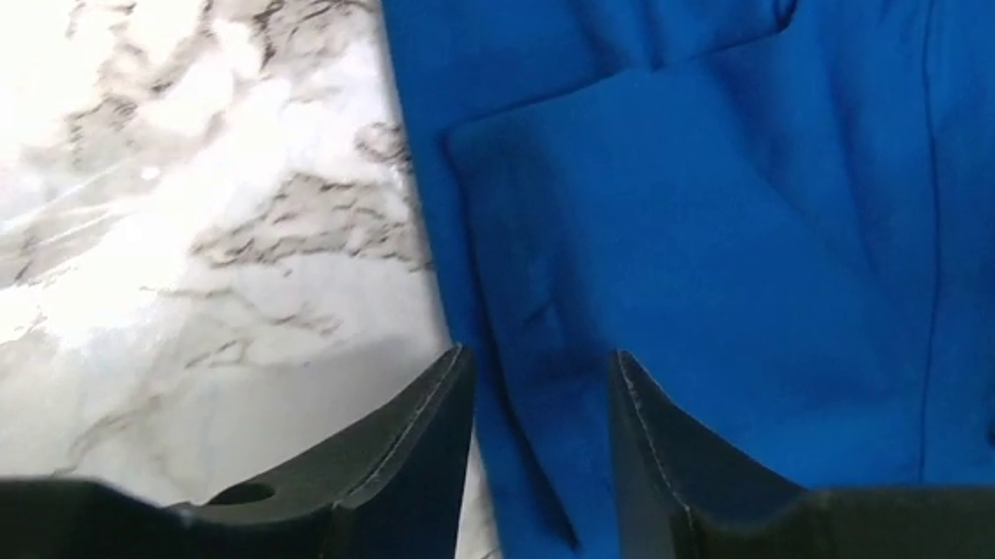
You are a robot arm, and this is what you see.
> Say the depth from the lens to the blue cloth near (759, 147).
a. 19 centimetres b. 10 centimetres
a.
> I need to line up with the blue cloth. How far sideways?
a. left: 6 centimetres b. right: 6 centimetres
b.
